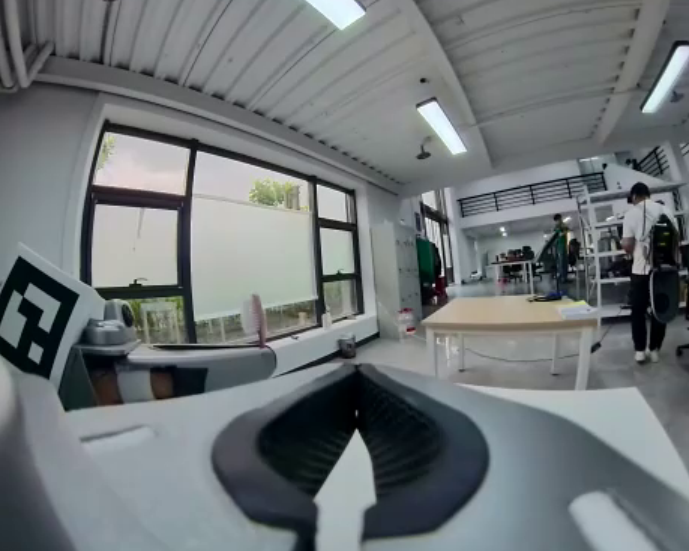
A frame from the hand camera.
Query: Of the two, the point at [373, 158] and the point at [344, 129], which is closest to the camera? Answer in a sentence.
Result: Between the point at [373, 158] and the point at [344, 129], the one closer to the camera is the point at [344, 129].
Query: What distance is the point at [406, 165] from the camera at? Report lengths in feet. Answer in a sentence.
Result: Looking through the camera, the point at [406, 165] is about 11.7 ft away.
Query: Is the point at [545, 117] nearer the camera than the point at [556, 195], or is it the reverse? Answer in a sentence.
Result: Comparing how far the point at [545, 117] and the point at [556, 195] are from the camera, the nearer is the point at [545, 117].
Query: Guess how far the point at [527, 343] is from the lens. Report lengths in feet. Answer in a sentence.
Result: Judging by eye, the point at [527, 343] is 7.4 ft from the camera.
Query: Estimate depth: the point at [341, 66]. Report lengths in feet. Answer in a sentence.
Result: The point at [341, 66] has a depth from the camera of 4.9 ft.
